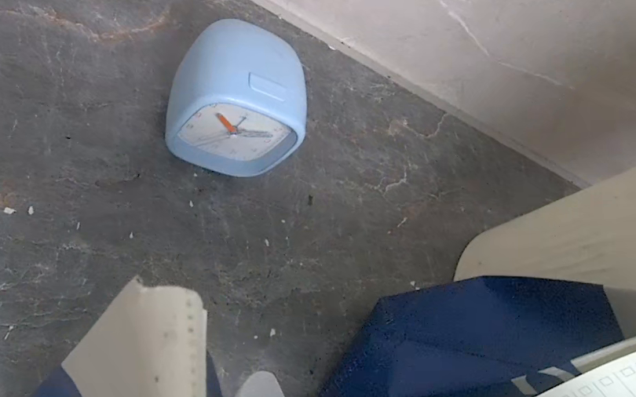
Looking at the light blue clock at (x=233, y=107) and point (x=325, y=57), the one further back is point (x=325, y=57).
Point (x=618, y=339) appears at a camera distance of 30.8cm.
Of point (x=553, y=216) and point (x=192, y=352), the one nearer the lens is point (x=192, y=352).
